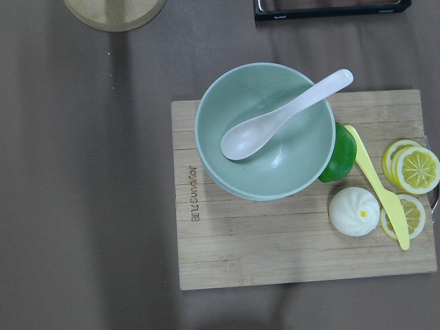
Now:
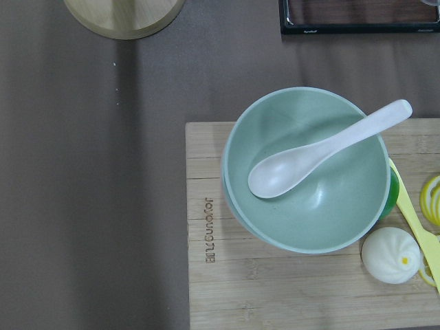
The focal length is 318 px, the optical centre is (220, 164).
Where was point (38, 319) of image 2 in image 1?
[52, 271]
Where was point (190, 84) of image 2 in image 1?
[174, 68]
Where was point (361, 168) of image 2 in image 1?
[315, 130]
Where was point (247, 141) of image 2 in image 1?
[218, 112]
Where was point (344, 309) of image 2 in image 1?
[314, 260]
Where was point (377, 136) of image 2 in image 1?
[324, 101]
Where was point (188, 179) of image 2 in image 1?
[174, 150]
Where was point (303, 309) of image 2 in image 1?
[278, 260]
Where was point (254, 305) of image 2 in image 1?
[234, 257]
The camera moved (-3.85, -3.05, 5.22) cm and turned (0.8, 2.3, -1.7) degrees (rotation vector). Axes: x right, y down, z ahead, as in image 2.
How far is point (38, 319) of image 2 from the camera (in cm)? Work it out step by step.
In image 1: (52, 271)
Lens distortion: small
With the camera's turn undone = (52, 271) rotated by (-0.8, -2.3, 1.7) degrees = (31, 273)
Parallax in y = 273 - 319 = -46 px
Pixels from centre = 273 - 164 = 109 px
Depth = (focal length · move down - pixels from centre · move ahead) / parallax = (318 · (-3.05) - 109 · 5.22) / (-46) = (-969.9 - 568.98) / (-46) = -1538.88 / (-46) = 33.5 cm
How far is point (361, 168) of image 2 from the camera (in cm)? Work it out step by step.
In image 1: (315, 130)
Lens distortion: small
With the camera's turn undone = (315, 130) rotated by (-0.8, -2.3, 1.7) degrees = (302, 137)
Parallax in x = 302 - 361 = -59 px
Pixels from centre = 302 - 220 = 82 px
Depth = (focal length · move right - pixels from centre · move ahead) / parallax = (318 · (-3.85) - 82 · 5.22) / (-59) = (-1224.3 - 428.04) / (-59) = -1652.34 / (-59) = 28.0 cm
